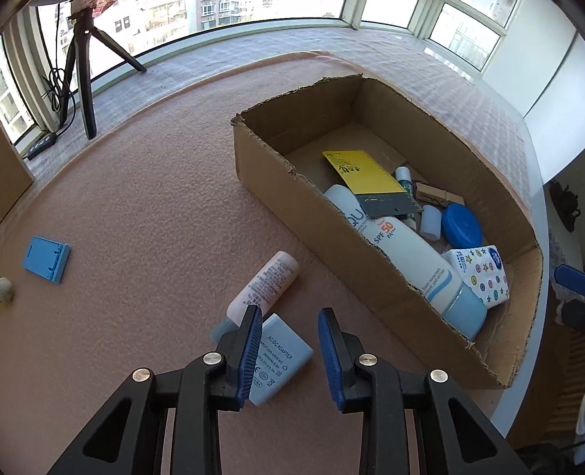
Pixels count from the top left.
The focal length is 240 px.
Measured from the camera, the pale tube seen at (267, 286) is 14 cm away.
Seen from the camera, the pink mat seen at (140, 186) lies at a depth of 18 cm.
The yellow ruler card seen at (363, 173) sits 18 cm from the camera.
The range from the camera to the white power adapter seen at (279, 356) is 12 cm.
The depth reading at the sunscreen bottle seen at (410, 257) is 13 cm.
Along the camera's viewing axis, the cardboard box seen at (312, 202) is 13 cm out.
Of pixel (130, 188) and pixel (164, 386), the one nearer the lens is pixel (164, 386).
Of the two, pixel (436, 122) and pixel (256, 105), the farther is pixel (436, 122).
